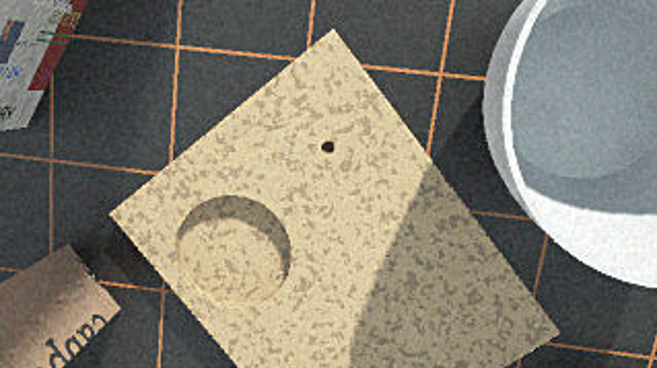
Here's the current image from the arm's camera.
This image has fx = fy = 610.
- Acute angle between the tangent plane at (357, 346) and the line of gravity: 90 deg
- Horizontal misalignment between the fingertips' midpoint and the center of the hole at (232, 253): 40 millimetres
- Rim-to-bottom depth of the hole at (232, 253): 7 millimetres
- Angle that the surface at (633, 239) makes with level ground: 81 deg
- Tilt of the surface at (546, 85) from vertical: 90 deg
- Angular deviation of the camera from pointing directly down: 10 deg
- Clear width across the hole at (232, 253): 39 millimetres
